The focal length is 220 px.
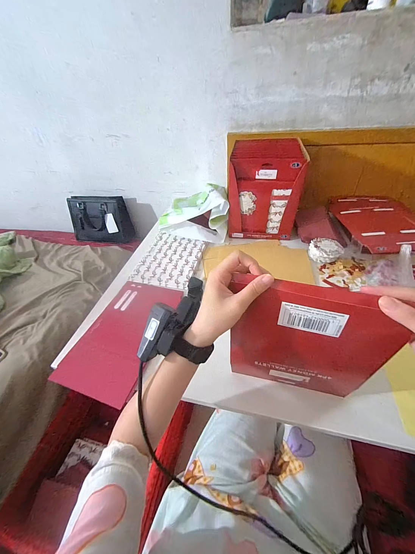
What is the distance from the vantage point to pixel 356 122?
69.8 cm

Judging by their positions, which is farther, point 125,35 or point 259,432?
point 125,35

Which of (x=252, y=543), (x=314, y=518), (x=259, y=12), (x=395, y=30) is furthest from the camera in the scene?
(x=259, y=12)

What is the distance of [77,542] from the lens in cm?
19.6

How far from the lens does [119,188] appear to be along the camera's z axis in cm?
102.6

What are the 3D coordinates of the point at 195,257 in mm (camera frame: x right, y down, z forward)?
(-37, -60, 671)

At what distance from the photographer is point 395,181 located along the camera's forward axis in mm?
767

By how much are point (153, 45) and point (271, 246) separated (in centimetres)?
70.5

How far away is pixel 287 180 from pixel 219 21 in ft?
1.564

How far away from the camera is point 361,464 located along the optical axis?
52.6 centimetres

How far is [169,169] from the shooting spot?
2.951ft

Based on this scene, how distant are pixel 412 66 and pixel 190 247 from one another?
0.786m

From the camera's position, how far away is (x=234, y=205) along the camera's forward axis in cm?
66.4

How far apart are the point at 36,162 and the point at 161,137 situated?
2.093 feet

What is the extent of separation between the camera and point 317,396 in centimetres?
39.6

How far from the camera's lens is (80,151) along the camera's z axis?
96.1 centimetres

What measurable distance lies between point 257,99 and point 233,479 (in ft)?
3.239

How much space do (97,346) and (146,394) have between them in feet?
0.875

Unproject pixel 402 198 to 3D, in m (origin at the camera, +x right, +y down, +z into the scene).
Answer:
(0.698, -0.280, 0.783)

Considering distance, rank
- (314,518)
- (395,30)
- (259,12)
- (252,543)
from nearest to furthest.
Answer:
(252,543)
(314,518)
(395,30)
(259,12)

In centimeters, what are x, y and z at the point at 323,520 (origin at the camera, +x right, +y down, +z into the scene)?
(19.3, 40.4, 36.3)

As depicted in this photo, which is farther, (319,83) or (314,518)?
(319,83)

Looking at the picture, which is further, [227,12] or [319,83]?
[319,83]
